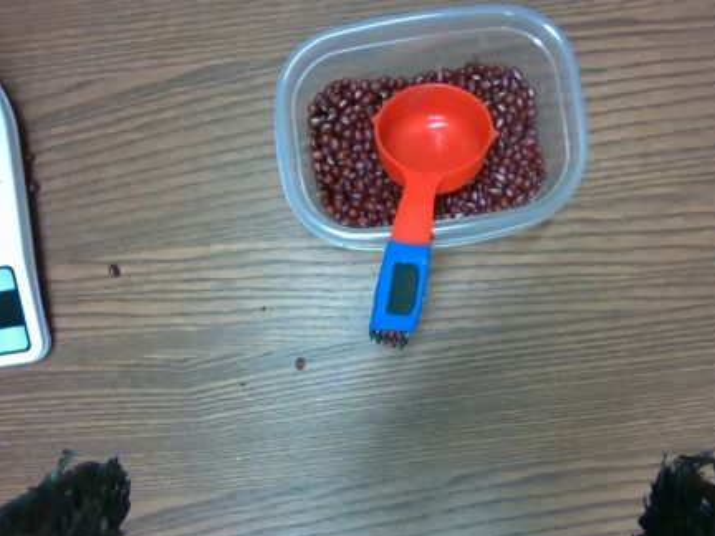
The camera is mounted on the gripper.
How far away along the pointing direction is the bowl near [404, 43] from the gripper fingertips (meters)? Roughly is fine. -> About 0.25 m along the axis.
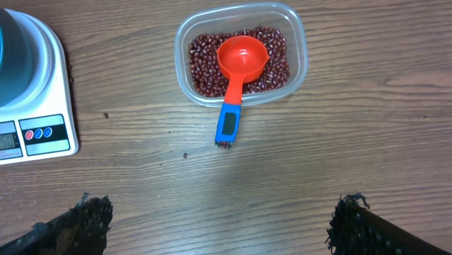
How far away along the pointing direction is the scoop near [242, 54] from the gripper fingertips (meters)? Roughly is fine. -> About 0.26 m along the axis.
